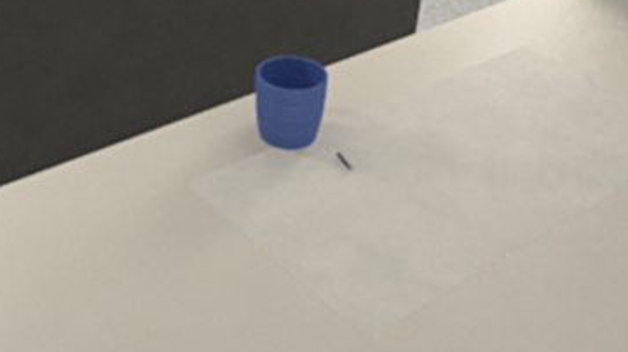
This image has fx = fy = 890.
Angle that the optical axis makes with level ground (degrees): 35°
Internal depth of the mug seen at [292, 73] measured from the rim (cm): 7.3 centimetres
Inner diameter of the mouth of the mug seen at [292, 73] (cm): 7.6 centimetres
